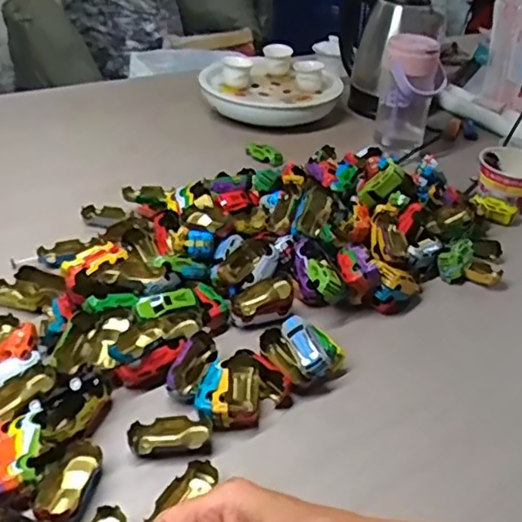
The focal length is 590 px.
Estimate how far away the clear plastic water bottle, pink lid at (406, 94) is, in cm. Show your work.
Edge pixels: (419, 34), (400, 156)
Actual span ≈ 19.4 cm
Apparent span = √((419 - 400)² + (156 - 34)²) = 123 px
Distance = focal length · actual span / apparent span = 590 · 19.4 / 123 = 93.1 cm
